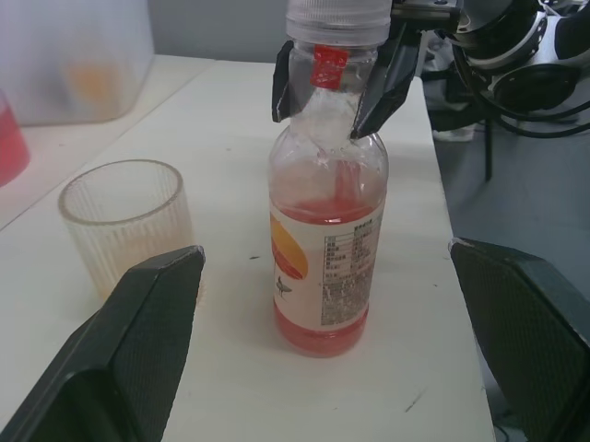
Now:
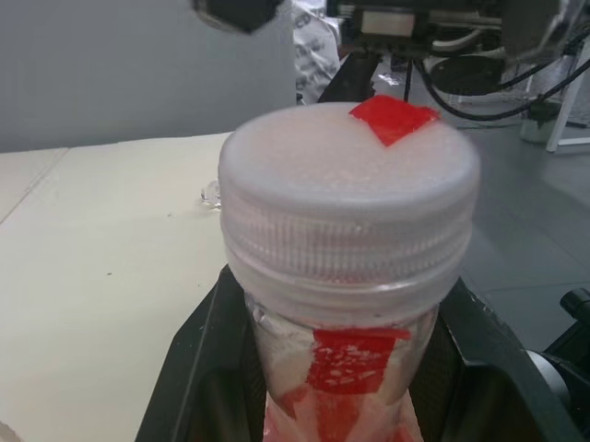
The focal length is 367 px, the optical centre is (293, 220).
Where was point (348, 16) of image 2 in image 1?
out of view
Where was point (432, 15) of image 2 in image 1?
out of view
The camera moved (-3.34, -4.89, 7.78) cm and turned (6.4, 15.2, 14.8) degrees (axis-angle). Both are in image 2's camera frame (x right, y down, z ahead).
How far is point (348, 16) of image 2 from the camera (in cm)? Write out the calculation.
Match in image 1: out of view, so can't triangulate
Depth ~ 14.5 cm
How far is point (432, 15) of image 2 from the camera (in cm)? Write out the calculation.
Match in image 1: out of view, so can't triangulate
Depth ~ 13.1 cm
